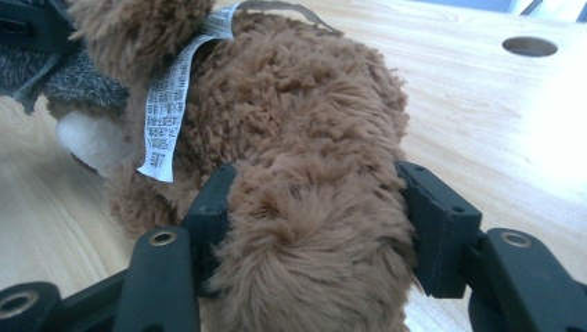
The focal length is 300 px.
(1) Find the distance between the spot at pixel (572, 118) and the camera.
Solution: Approximately 9 inches.
(2) Would you say the spot at pixel (67, 191) or the white label @ (166, 104) is farther from the camera?
Solution: The spot at pixel (67, 191).
(3) What's the camera depth reading for the thick brown limb @ (312, 139)?
Solution: Approximately 3 inches.
(4) Quick one: the spot at pixel (71, 266) nearer the lens than the spot at pixel (154, 249)?
Solution: Nope.
(5) Using depth, how far is the white label @ (166, 104) from the thick brown limb @ (312, 139)?
Solution: Approximately 2 inches.
